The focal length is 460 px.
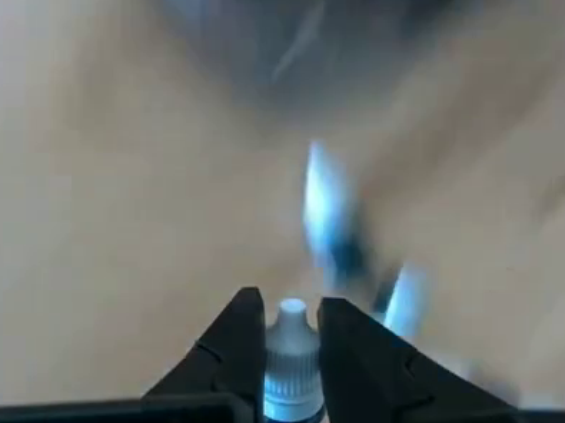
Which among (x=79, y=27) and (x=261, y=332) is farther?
(x=79, y=27)

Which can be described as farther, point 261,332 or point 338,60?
point 338,60

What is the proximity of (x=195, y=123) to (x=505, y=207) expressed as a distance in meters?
0.152

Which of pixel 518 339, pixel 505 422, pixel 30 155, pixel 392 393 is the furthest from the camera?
pixel 518 339

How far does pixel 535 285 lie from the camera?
230 millimetres

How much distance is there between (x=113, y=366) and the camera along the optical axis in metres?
0.179

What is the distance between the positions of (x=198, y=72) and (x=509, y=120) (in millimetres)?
150

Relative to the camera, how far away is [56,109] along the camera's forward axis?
0.588ft

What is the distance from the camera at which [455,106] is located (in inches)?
8.80

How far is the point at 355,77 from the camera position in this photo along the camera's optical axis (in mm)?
211

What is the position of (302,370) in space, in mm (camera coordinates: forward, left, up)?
(90, -4, -32)

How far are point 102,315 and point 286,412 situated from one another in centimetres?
11.2

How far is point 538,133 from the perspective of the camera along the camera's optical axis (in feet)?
0.768

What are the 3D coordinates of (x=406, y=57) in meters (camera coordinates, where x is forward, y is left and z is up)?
(0.218, -0.057, 0.070)

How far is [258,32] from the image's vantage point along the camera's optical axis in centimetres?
20.0

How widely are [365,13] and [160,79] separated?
9.6 cm

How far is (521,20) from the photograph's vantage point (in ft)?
0.768

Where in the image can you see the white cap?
(291, 355)

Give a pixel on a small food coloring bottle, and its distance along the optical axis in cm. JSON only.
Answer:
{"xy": [291, 400], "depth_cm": 9.3}
